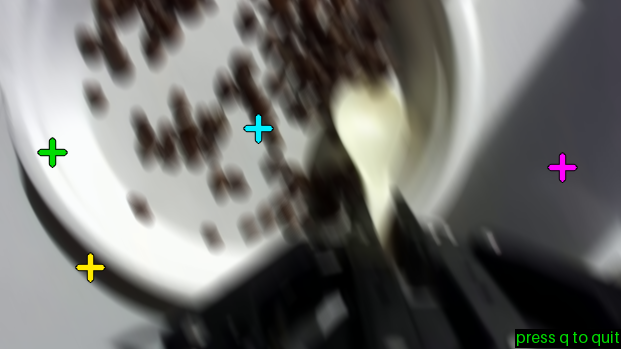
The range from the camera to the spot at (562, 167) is 19.6 cm.
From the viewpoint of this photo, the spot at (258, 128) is 18.6 cm away.
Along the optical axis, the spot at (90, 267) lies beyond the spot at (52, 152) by 3.4 cm.
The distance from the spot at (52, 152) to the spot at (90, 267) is 7.3 cm.
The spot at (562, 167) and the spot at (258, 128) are 16.8 cm apart.
